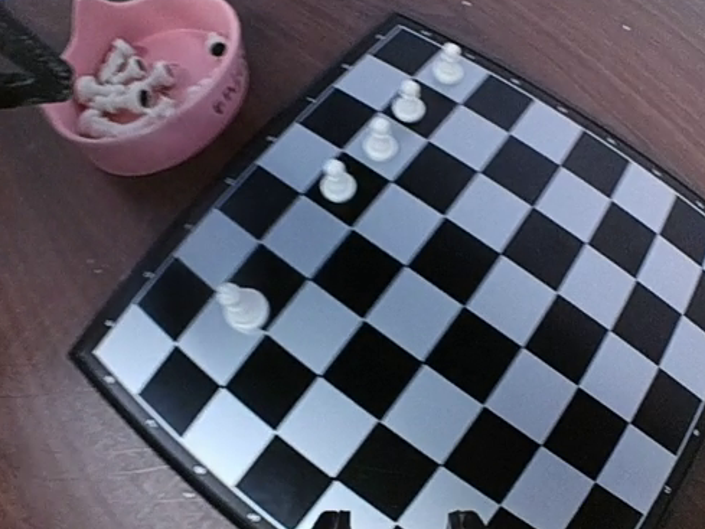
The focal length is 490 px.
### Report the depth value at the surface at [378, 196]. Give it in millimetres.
Its depth is about 238 mm.

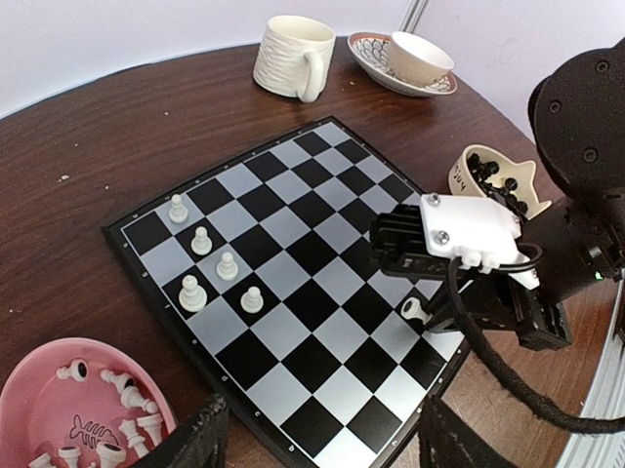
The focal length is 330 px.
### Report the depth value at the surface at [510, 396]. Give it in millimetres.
Its depth is about 257 mm.

